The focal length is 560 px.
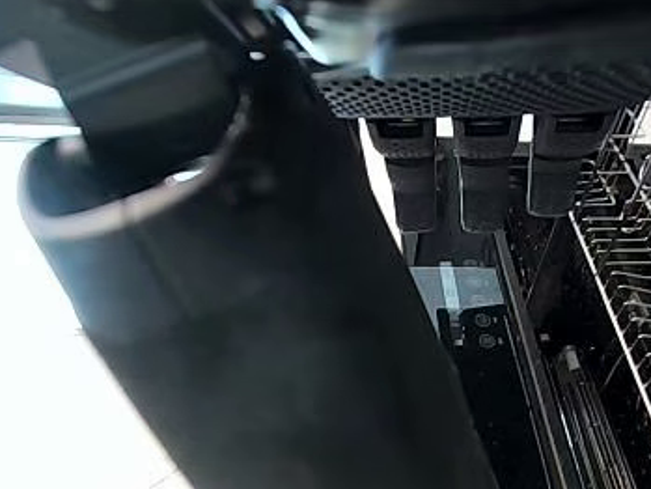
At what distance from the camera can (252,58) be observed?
0.193ft

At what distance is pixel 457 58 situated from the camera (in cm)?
5.5

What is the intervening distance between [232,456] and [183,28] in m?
0.043

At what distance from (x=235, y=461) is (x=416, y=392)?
0.021m

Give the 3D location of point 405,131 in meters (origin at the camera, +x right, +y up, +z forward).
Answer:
(0.019, 0.027, 0.135)

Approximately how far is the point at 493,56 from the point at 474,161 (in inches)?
4.26

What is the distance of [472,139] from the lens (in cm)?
14.8

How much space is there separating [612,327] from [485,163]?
0.462 metres

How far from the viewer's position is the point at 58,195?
0.059 meters

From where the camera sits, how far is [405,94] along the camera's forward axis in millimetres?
94

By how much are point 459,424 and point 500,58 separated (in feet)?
0.148

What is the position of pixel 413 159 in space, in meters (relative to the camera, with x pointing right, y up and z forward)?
(0.023, 0.023, 0.152)

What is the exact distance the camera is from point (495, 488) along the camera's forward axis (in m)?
0.078

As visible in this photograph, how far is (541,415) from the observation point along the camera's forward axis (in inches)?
18.15

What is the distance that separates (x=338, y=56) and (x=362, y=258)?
2.2 cm

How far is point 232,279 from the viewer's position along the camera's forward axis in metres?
0.055

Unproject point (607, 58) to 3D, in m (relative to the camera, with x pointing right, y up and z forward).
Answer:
(0.027, 0.018, 0.051)

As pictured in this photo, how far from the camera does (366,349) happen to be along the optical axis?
0.061 metres
